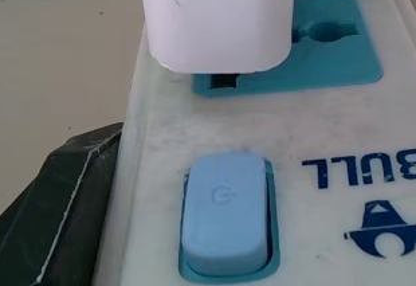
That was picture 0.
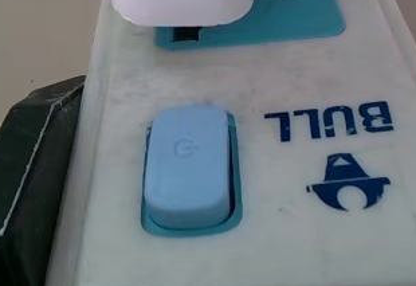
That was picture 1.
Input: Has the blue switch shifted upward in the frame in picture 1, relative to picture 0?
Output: yes
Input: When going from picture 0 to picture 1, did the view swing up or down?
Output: down
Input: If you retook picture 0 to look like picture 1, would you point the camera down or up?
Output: down
